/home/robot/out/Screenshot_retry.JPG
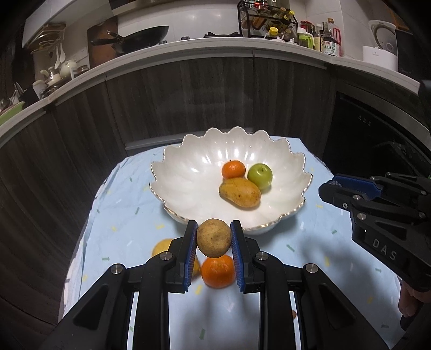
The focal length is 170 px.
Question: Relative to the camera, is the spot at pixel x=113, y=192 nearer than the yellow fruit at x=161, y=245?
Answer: Nope

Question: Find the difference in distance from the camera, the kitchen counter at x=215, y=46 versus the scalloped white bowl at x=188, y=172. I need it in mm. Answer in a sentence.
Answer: The depth of the kitchen counter at x=215, y=46 minus the depth of the scalloped white bowl at x=188, y=172 comes out to 74 mm.

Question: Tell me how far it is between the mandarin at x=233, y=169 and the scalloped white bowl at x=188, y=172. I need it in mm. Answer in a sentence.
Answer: Measured point to point, the mandarin at x=233, y=169 and the scalloped white bowl at x=188, y=172 are 103 mm apart.

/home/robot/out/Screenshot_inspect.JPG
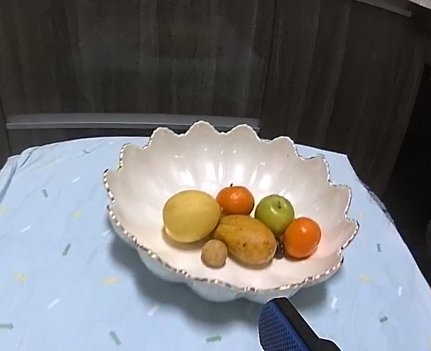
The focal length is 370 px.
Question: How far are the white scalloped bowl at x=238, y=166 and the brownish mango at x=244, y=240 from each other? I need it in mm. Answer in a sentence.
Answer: The brownish mango at x=244, y=240 lies at a distance from the white scalloped bowl at x=238, y=166 of about 156 mm.

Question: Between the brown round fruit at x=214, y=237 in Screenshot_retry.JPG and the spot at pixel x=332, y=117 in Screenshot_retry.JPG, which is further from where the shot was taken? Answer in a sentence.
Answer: When the spot at pixel x=332, y=117 in Screenshot_retry.JPG and the brown round fruit at x=214, y=237 in Screenshot_retry.JPG are compared by camera distance, the farther is the spot at pixel x=332, y=117 in Screenshot_retry.JPG.

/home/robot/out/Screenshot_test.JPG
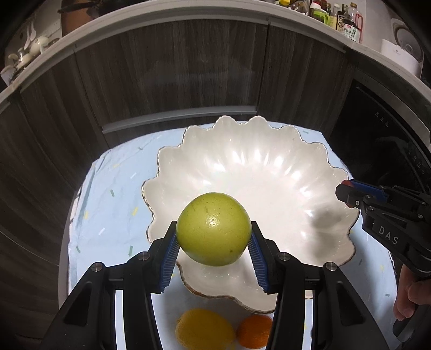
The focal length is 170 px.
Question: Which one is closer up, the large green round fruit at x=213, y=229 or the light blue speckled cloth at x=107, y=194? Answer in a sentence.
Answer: Between the large green round fruit at x=213, y=229 and the light blue speckled cloth at x=107, y=194, the one closer to the camera is the large green round fruit.

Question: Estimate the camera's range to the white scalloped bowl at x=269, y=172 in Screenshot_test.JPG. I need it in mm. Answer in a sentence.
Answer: The white scalloped bowl at x=269, y=172 in Screenshot_test.JPG lies at roughly 276 mm from the camera.

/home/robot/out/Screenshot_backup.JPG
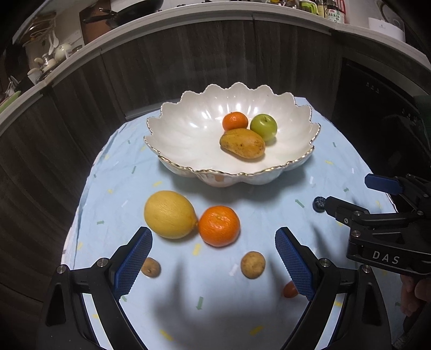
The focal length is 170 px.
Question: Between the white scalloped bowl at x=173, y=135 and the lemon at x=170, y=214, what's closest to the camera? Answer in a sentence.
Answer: The white scalloped bowl at x=173, y=135 and the lemon at x=170, y=214 differ in depth, and the closer of them is the lemon.

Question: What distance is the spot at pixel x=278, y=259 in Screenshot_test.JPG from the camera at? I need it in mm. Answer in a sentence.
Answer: The estimated depth of the spot at pixel x=278, y=259 in Screenshot_test.JPG from the camera is 68 mm.

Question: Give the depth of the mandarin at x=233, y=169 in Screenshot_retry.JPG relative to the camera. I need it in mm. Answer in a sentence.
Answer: Measured from the camera, the mandarin at x=233, y=169 in Screenshot_retry.JPG is 303 mm away.

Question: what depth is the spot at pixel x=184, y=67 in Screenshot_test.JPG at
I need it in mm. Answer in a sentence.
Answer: From where the picture was taken, the spot at pixel x=184, y=67 in Screenshot_test.JPG is about 394 mm away.

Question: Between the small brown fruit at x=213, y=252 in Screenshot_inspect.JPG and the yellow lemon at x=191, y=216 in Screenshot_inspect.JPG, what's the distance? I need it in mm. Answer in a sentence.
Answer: A string stretched from the small brown fruit at x=213, y=252 in Screenshot_inspect.JPG to the yellow lemon at x=191, y=216 in Screenshot_inspect.JPG would measure 44 mm.

